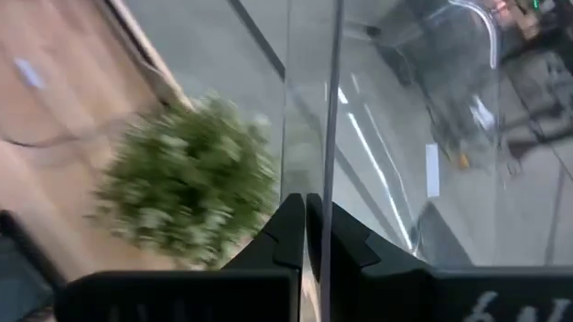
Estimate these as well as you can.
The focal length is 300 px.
**Work out how far the point at (94, 162) is from the point at (81, 82). Measure in inches.**
4.6 inches

**Estimate how far from the lens the point at (52, 280) is. Measure in inches.**
12.3 inches

**how far away is the point at (71, 10) from the camera in this shot
Measure in inches.**
16.9 inches

**Taking depth into account, what's the distance between the point at (172, 50) and the point at (161, 184), in inches?**
14.1 inches

**How far from the camera would you say the point at (161, 184) is, in inches?**
8.6 inches

**Which sits in front relative to the camera, the point at (29, 48) or the point at (172, 50)?**
The point at (29, 48)

